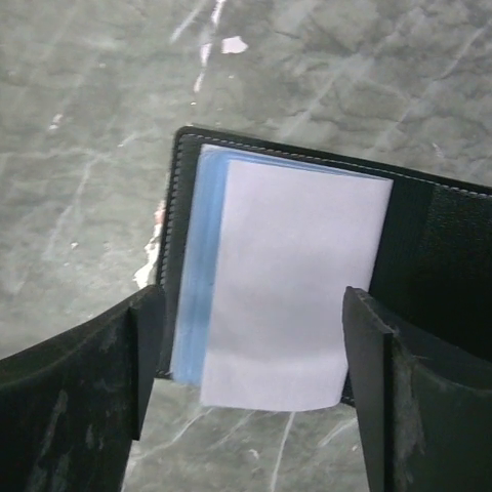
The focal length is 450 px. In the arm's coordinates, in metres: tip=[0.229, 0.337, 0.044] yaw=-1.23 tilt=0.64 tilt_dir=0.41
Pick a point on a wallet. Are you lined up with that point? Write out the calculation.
Wallet: at (296, 222)
Where the gripper would land if it went straight down: (258, 280)
Gap right in the picture ≈ 0.014 m
Gap up in the picture ≈ 0.022 m
Picture right, in the arm's axes = (cos(yaw), sin(yaw)) = (cos(-1.23), sin(-1.23)) = (0.334, -0.942)
Picture up, in the arm's axes = (-sin(yaw), cos(yaw)) = (0.942, 0.334)
Move = gap right × picture right + gap up × picture up = 0.014 × (0.334, -0.942) + 0.022 × (0.942, 0.334) = (0.025, -0.006) m
Target = tip + move = (0.229, 0.337) + (0.025, -0.006) = (0.254, 0.331) m
Length of the move = √(0.025² + (-0.006)²) = 0.026 m
Lined up (within 0.02 m)? 0.026 ≥ 0.02, so no
